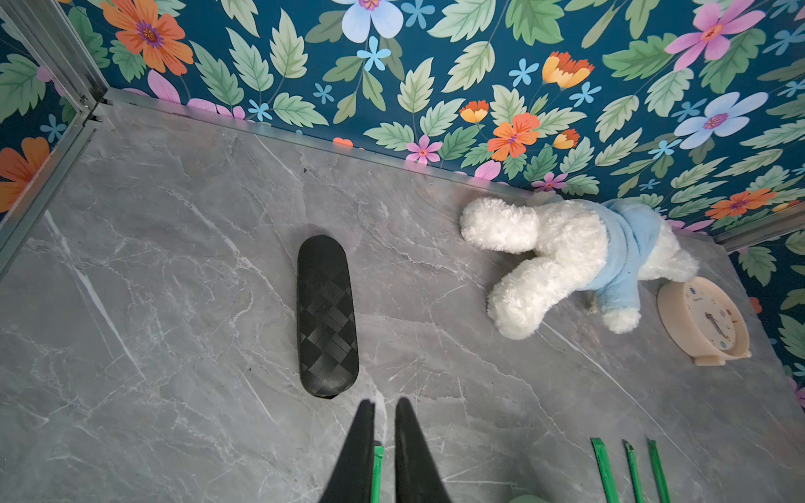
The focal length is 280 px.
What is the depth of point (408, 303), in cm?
36.2
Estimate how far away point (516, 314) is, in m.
0.34
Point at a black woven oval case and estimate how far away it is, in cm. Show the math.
Pixel: (325, 311)
Endpoints: (296, 318), (354, 314)
Size in the image = √((354 − 296)² + (318 − 314)²) = 58 px
Physical size ≈ 5.8 cm
Depth = focal length × physical size ÷ size in the image = 280 × 5.8 ÷ 58 = 28.0 cm
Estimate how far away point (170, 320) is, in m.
0.29
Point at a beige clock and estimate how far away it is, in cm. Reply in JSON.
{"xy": [702, 320], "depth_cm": 45.1}
